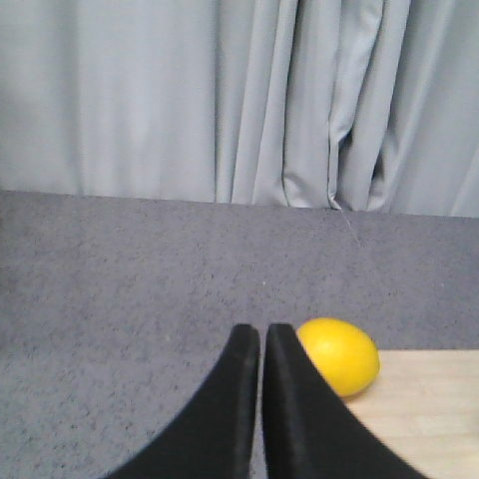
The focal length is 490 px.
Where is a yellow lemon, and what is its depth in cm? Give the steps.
Location: (339, 349)
Endpoints: (317, 318), (367, 384)
Size in pixels = √((367 − 317)² + (384 − 318)²) = 83 px
Physical size ≈ 7.1 cm
Depth = focal length × physical size / size in pixels = 490 × 7.1 / 83 = 41.9 cm
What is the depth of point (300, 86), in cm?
68.9
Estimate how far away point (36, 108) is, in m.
0.66
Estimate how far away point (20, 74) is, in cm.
62.8
